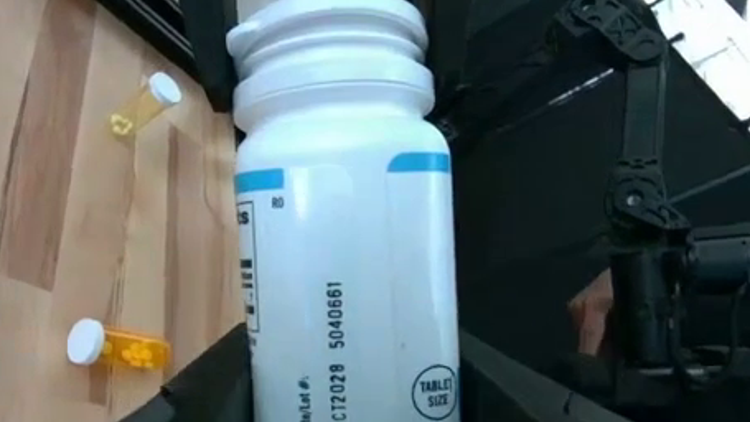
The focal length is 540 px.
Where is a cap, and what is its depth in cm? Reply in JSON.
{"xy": [86, 330], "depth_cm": 31.7}
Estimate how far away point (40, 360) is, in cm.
30.3
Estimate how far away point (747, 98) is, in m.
2.136
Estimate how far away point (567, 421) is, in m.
0.067
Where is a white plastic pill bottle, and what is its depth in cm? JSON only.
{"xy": [343, 165], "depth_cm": 8.3}
